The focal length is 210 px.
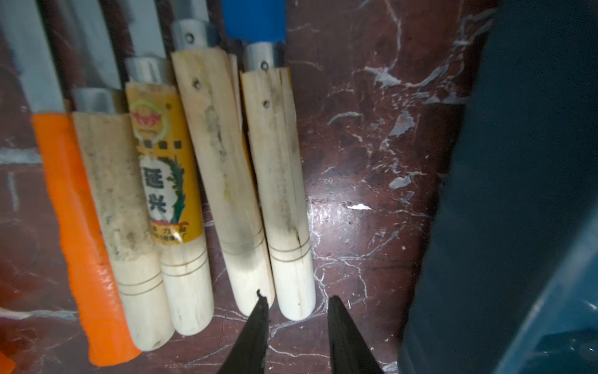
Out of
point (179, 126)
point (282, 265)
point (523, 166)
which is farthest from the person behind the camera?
point (282, 265)

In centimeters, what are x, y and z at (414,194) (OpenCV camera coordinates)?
(7.1, 0.4, 12.9)

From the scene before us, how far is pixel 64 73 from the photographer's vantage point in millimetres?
90

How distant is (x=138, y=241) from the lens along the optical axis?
101mm

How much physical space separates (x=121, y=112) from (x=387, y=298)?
0.635 feet

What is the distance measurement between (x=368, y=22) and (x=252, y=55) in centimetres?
5.4

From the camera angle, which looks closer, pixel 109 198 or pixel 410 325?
pixel 109 198

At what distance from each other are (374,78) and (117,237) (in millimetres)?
140

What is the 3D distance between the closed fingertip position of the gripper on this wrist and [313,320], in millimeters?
84

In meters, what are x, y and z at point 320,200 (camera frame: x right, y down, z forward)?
(0.013, 0.008, 0.125)

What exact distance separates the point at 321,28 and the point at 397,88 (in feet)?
0.150

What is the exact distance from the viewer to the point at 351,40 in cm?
9.5

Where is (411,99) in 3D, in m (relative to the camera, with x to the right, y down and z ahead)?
(0.058, -0.042, 0.107)

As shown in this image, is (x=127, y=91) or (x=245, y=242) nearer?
(x=127, y=91)

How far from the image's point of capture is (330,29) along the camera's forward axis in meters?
0.093

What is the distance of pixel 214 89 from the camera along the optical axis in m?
0.080

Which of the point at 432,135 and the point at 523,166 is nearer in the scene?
the point at 523,166

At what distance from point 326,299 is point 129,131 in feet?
0.500

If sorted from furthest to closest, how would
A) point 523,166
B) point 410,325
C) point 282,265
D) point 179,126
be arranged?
point 410,325 → point 282,265 → point 179,126 → point 523,166

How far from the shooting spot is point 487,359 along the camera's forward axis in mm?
78

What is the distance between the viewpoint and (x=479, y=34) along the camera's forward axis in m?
0.099

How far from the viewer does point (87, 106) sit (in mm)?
80

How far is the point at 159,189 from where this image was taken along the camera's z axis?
9.0cm

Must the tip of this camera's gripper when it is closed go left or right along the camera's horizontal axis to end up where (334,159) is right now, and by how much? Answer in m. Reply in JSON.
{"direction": "right", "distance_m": 0.020}

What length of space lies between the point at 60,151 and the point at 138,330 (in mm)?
95

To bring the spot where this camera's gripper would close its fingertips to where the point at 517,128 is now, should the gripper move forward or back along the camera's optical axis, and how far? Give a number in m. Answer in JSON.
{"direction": "back", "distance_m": 0.027}

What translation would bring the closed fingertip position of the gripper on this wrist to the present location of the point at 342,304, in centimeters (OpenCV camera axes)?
(1.8, -0.5, -0.9)
